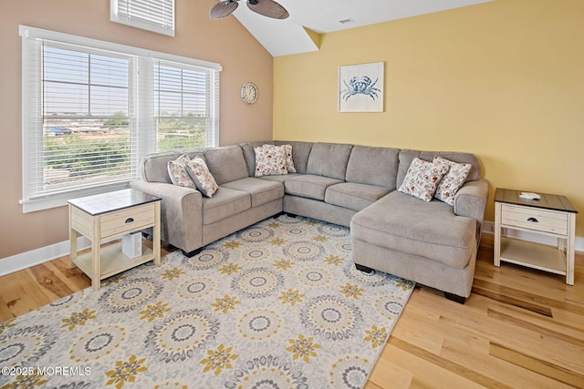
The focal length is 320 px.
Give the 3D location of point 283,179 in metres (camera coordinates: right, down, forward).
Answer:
(-0.12, -0.19, 4.20)

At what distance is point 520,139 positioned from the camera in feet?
10.9

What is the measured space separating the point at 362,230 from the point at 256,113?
3.13 m

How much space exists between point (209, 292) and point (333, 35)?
3882 mm

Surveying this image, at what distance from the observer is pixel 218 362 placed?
1.75 m

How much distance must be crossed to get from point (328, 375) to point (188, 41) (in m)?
3.89

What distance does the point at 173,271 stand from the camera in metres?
2.77

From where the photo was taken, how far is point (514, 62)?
327cm

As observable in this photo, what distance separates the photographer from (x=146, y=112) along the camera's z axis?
3.58 m

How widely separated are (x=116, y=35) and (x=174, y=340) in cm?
297

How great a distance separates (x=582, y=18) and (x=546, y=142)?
1141 mm

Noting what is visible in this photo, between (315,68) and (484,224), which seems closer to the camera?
(484,224)

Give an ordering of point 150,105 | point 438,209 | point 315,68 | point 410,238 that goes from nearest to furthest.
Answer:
point 410,238 → point 438,209 → point 150,105 → point 315,68

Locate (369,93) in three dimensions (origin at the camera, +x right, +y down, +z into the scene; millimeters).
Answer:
(1044, -1372, 4285)

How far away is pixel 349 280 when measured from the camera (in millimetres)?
2650

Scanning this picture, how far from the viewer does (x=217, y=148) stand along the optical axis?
13.6 ft

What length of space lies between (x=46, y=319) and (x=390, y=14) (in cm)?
446

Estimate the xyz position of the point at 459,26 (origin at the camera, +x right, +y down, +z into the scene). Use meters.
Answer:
(1.86, -1.87, 3.52)

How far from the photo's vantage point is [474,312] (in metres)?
2.23

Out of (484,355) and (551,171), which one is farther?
(551,171)

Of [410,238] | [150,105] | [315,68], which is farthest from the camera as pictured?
[315,68]

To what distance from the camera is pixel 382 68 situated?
411cm

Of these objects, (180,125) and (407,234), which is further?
(180,125)
